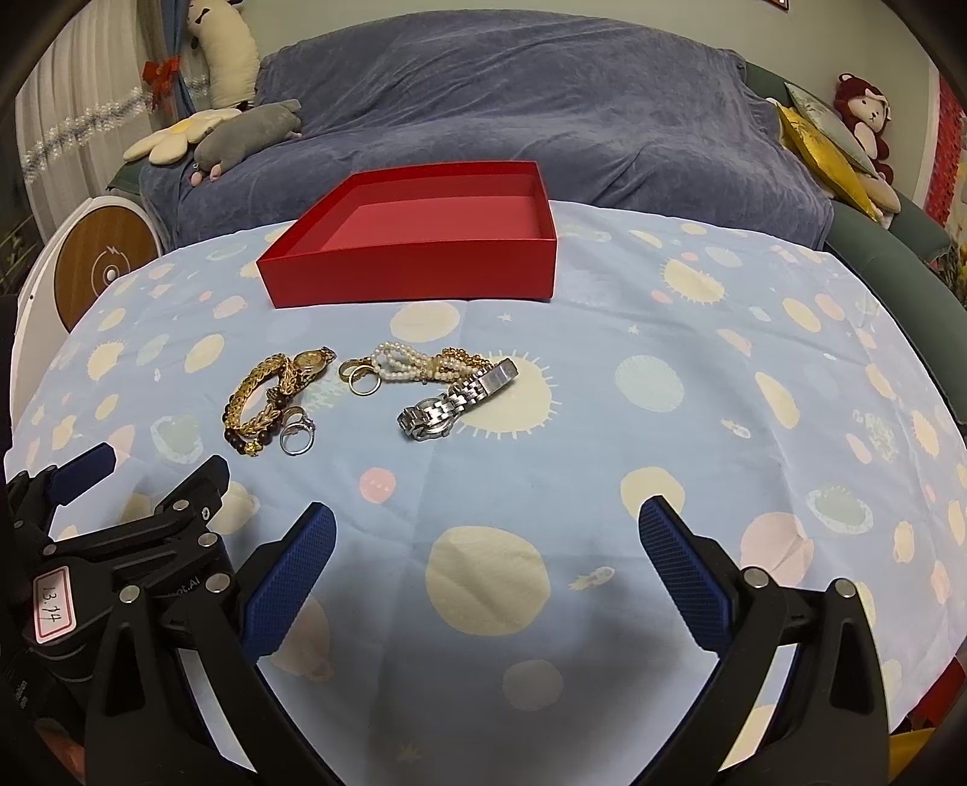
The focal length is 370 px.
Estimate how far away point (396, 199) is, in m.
0.432
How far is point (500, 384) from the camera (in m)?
0.206
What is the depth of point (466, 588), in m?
0.143
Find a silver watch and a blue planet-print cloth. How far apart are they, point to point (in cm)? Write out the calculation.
Silver watch: pixel (431, 418), depth ≈ 19.6 cm
Blue planet-print cloth: pixel (488, 626), depth ≈ 13.1 cm
Offset across the image ≈ 8.7 cm
Depth offset = 19.6 − 13.1 = 6.5 cm
Straight-line distance = √(offset across the image² + depth offset²) = √(8.7² + 6.5²) = 10.9 cm
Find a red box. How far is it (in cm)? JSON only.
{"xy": [468, 230], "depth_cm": 36.2}
